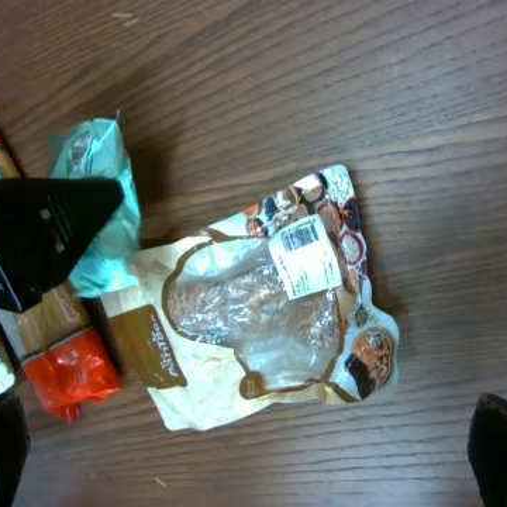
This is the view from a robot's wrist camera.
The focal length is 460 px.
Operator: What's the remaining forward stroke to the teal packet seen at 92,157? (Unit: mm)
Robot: 249
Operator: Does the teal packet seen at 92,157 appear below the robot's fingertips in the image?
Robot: no
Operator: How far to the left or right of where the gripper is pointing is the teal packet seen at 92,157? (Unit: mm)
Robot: left by 111
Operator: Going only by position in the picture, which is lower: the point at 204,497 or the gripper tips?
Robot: the point at 204,497
